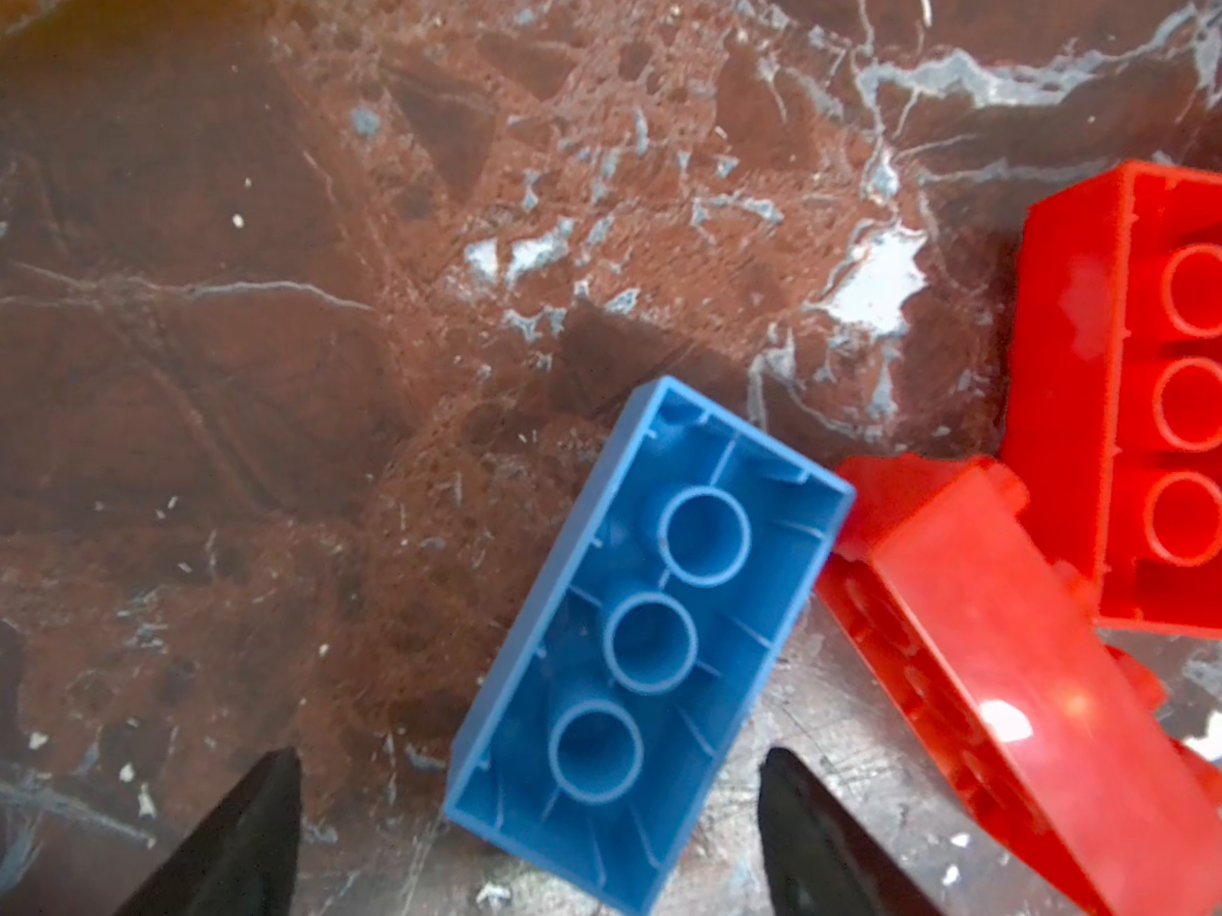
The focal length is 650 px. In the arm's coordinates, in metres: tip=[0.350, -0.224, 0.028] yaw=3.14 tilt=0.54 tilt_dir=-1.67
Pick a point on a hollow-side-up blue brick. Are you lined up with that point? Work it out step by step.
Hollow-side-up blue brick: pixel (651, 646)
Going straight down, the gripper lands at: (528, 784)
Offset right in the picture ≈ 0.018 m
Offset up in the picture ≈ 0.020 m
Picture right, in the arm's axes = (cos(yaw), sin(yaw)) = (cos(3.14), sin(3.14)) = (-1.000, 0.002)
Picture up, in the arm's axes = (-sin(yaw), cos(yaw)) = (-0.002, -1.000)
Move = offset right × picture right + offset up × picture up = 0.018 × (-1.000, 0.002) + 0.020 × (-0.002, -1.000) = (-0.018, -0.020) m
New position = tip + move = (0.350, -0.224) + (-0.018, -0.020) = (0.332, -0.244) m
Length of the move = √((-0.018)² + (-0.020)²) = 0.027 m
Lined up (within 0.02 m)? 0.027 ≥ 0.02, so no
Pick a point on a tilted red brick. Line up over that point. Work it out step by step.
Tilted red brick: pixel (1011, 697)
Going straight down, the gripper lands at: (528, 784)
Offset right in the picture ≈ 0.063 m
Offset up in the picture ≈ 0.015 m
Picture right, in the arm's axes = (cos(yaw), sin(yaw)) = (cos(3.14), sin(3.14)) = (-1.000, 0.002)
Picture up, in the arm's axes = (-sin(yaw), cos(yaw)) = (-0.002, -1.000)
Move = offset right × picture right + offset up × picture up = 0.063 × (-1.000, 0.002) + 0.015 × (-0.002, -1.000) = (-0.063, -0.015) m
New position = tip + move = (0.350, -0.224) + (-0.063, -0.015) = (0.287, -0.239) m
Length of the move = √((-0.063)² + (-0.015)²) = 0.065 m
Already lined up (within 0.02 m)? 0.065 ≥ 0.02, so no
